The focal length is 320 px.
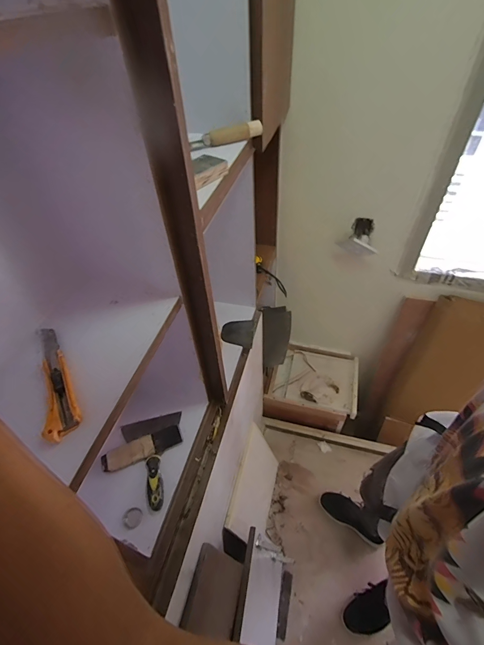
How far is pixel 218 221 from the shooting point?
3.272 ft

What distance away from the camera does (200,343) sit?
649 millimetres

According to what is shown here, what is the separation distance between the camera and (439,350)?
4.393 feet

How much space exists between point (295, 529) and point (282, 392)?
0.544 meters

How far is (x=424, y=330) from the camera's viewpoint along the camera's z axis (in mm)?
1326

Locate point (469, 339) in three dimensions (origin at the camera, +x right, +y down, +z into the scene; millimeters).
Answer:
(876, 64, 1238)

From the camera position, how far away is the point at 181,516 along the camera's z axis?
0.670 m

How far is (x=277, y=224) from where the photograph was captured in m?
1.192

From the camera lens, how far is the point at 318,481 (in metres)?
1.397

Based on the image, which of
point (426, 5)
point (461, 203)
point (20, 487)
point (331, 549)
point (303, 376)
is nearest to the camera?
point (20, 487)

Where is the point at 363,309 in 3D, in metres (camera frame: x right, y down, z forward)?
(0.518, -0.056, 1.369)

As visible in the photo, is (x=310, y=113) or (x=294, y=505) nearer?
(x=310, y=113)

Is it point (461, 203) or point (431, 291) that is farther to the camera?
point (461, 203)

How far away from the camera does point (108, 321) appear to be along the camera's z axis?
528mm

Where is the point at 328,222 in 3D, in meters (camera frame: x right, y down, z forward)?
(0.310, -0.358, 1.153)

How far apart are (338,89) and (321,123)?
0.303ft

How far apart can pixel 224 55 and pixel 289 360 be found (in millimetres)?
1239

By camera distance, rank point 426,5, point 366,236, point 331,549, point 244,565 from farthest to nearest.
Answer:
point 331,549 > point 366,236 > point 244,565 > point 426,5

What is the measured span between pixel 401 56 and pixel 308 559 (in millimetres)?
1613

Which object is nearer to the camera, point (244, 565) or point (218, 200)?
point (218, 200)

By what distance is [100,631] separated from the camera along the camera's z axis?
0.156 metres

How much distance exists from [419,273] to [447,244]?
4.164 ft

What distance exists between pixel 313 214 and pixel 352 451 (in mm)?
1057
